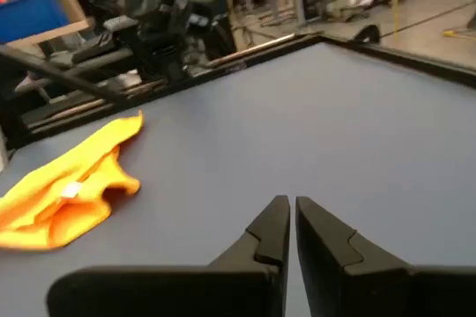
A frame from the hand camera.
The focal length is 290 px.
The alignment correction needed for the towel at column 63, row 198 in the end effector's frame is 25.0 cm left and 10.7 cm down.
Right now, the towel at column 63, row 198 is 34.0 cm from the gripper tips.
